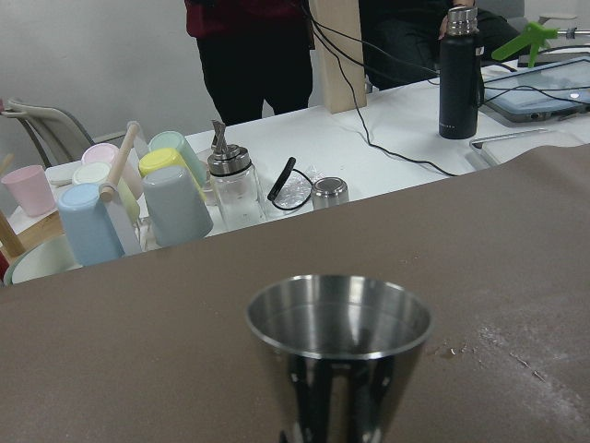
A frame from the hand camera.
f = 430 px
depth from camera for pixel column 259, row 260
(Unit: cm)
~43.3 centimetres
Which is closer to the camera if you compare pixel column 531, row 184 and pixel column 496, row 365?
pixel column 496, row 365
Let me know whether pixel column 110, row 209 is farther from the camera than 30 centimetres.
yes
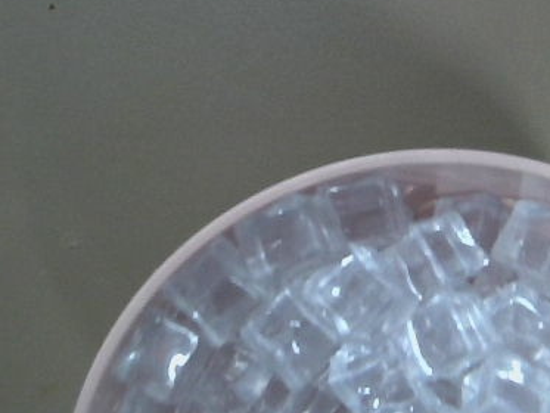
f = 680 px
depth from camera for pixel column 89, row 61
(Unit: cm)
~26.2 centimetres
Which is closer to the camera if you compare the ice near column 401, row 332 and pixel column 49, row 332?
the ice near column 401, row 332
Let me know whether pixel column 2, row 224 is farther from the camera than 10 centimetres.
yes
